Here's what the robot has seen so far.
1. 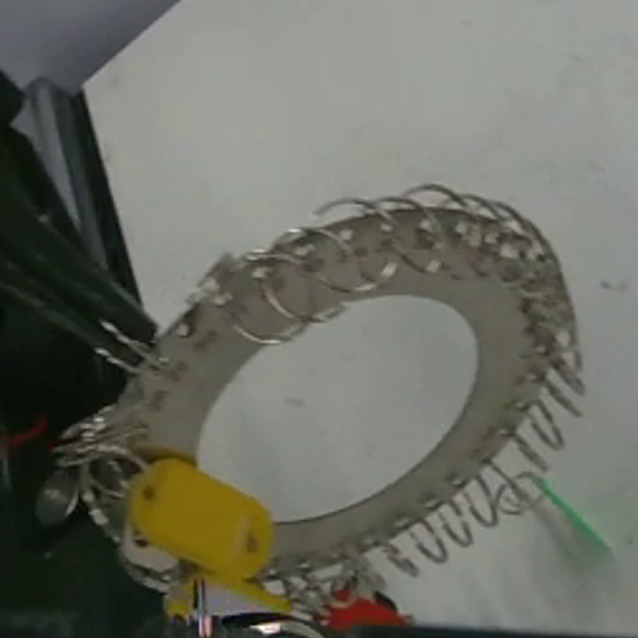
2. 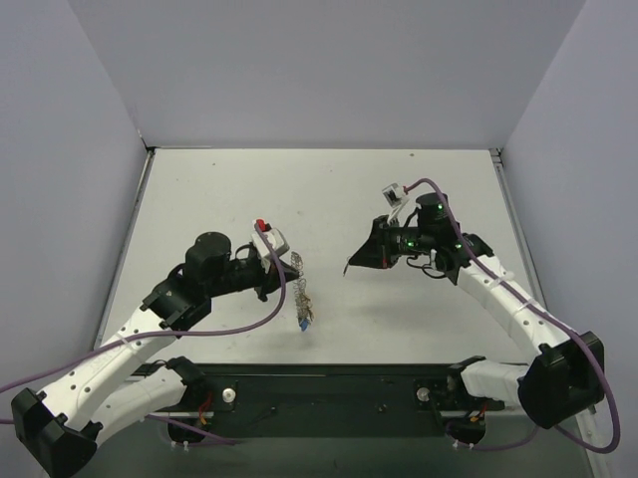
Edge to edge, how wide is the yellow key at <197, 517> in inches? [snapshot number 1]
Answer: about 0.9 in
